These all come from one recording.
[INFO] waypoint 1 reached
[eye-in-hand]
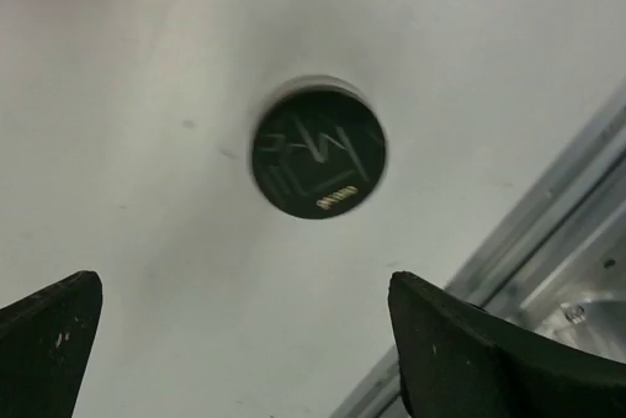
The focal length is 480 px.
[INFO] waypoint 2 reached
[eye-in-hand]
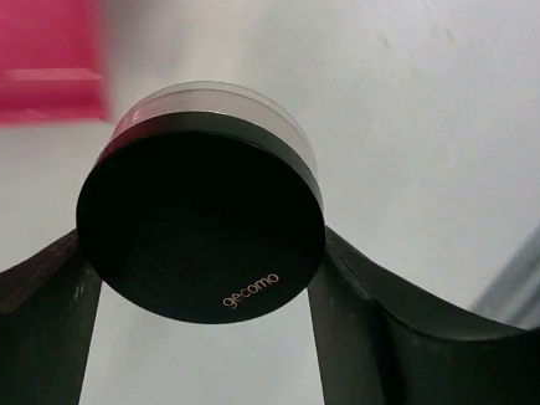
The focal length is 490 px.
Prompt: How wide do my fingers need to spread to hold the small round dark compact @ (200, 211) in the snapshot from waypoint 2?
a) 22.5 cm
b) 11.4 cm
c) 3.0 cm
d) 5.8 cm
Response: d

